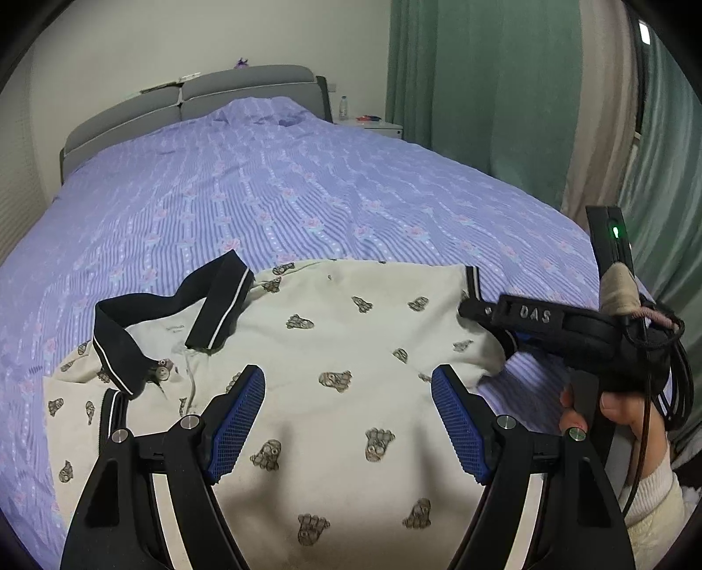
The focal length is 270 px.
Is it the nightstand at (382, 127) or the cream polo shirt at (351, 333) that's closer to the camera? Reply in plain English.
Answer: Comparing how far the nightstand at (382, 127) and the cream polo shirt at (351, 333) are from the camera, the nearer is the cream polo shirt.
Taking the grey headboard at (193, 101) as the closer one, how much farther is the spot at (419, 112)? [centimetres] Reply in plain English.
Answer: Depth-wise, the spot at (419, 112) exceeds the grey headboard at (193, 101) by 37.4 cm.
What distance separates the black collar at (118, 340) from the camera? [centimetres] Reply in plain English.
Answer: The black collar at (118, 340) lies at roughly 16.2 cm from the camera.
